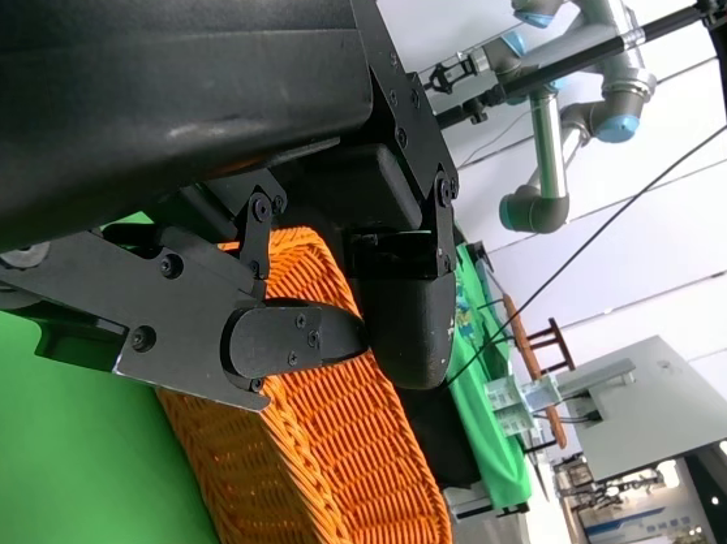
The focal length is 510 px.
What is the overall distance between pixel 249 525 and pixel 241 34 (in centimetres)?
29.6

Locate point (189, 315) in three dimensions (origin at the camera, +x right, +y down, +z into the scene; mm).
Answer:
(-32, 8, 96)

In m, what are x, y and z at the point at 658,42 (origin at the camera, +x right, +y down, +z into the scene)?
(0.959, -0.748, 1.599)

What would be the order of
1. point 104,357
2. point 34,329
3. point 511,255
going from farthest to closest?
point 511,255
point 34,329
point 104,357

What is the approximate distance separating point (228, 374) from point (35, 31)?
70 mm

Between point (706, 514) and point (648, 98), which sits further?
point (706, 514)

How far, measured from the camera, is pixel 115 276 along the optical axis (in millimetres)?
82

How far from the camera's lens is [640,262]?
181.4 cm

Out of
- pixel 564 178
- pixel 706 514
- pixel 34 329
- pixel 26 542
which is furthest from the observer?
pixel 706 514

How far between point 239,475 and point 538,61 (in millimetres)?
1343

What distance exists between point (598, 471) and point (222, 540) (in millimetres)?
1077

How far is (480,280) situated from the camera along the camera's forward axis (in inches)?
61.87

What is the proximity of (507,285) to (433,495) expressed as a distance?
162.1 centimetres

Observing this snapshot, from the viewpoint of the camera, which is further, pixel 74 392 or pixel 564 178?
pixel 564 178

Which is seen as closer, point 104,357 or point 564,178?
point 104,357

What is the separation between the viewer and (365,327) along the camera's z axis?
150mm

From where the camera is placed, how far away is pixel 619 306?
1841mm

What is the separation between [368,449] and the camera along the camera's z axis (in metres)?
0.440

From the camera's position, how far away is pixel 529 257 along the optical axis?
75.83 inches

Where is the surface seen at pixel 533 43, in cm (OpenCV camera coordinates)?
(52.6, -70.8, 154.6)

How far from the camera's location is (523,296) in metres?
1.973

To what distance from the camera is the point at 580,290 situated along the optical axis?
1.870 m

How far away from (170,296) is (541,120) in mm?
1379
